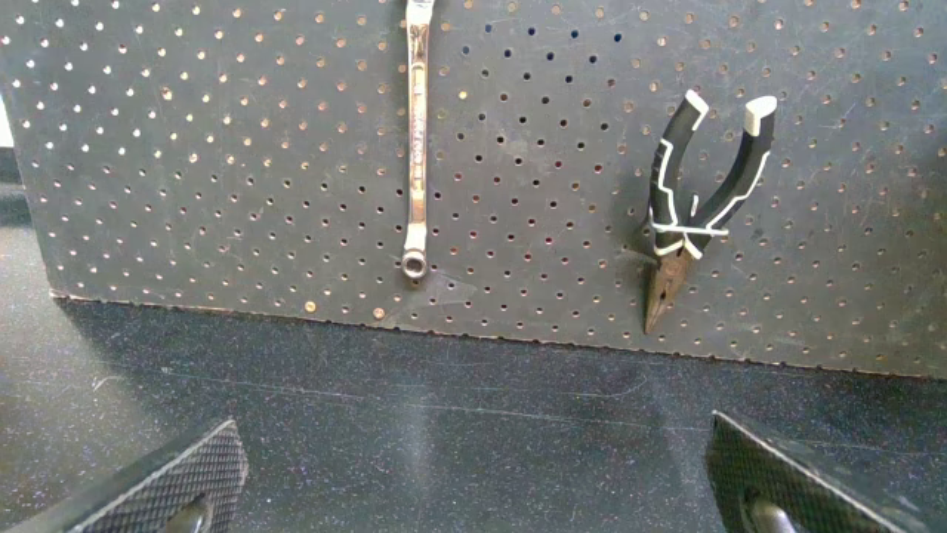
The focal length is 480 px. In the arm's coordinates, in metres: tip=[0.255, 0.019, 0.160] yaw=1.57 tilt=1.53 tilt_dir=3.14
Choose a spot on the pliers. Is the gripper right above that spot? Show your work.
Pliers: at (685, 230)
Going straight down, the gripper lands: below the image
Gap right in the image ~ 0.122 m
Gap up in the image ~ 0.199 m
Image right, in the arm's axes = (cos(yaw), sin(yaw)) = (cos(1.57), sin(1.57)) = (0.001, 1.000)
Image up, in the arm's axes = (-sin(yaw), cos(yaw)) = (-1.000, 0.001)
Move = gap right * image right + gap up * image up = 0.122 * (0.001, 1.000) + 0.199 * (-1.000, 0.001) = (-0.199, 0.122) m
Goal = tip + move = (0.255, 0.019) + (-0.199, 0.122) = (0.056, 0.141) m
Distance to move = sqrt((-0.199)**2 + 0.122**2) = 0.233 m
Lined up (within 0.02 m)? 0.233 >= 0.02, so no
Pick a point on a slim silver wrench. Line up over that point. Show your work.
Slim silver wrench: at (416, 52)
Going straight down, the gripper lands: below the image
Gap right in the image ~ -0.047 m
Gap up in the image ~ 0.241 m
Image right, in the arm's axes = (cos(yaw), sin(yaw)) = (cos(1.57), sin(1.57)) = (0.001, 1.000)
Image up, in the arm's axes = (-sin(yaw), cos(yaw)) = (-1.000, 0.001)
Move = gap right * image right + gap up * image up = -0.047 * (0.001, 1.000) + 0.241 * (-1.000, 0.001) = (-0.241, -0.047) m
Goal = tip + move = (0.255, 0.019) + (-0.241, -0.047) = (0.014, -0.028) m
Distance to move = sqrt((-0.241)**2 + (-0.047)**2) = 0.246 m
Already lined up (within 0.02 m)? 0.246 >= 0.02, so no
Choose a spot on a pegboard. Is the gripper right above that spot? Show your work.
Pegboard: at (209, 119)
Going straight down, the gripper lands: below the image
Gap right in the image ~ -0.186 m
Gap up in the image ~ 0.248 m
Image right, in the arm's axes = (cos(yaw), sin(yaw)) = (cos(1.57), sin(1.57)) = (0.001, 1.000)
Image up, in the arm's axes = (-sin(yaw), cos(yaw)) = (-1.000, 0.001)
Move = gap right * image right + gap up * image up = -0.186 * (0.001, 1.000) + 0.248 * (-1.000, 0.001) = (-0.248, -0.186) m
Goal = tip + move = (0.255, 0.019) + (-0.248, -0.186) = (0.007, -0.167) m
Distance to move = sqrt((-0.248)**2 + (-0.186)**2) = 0.310 m
Lined up (within 0.02 m)? 0.310 >= 0.02, so no
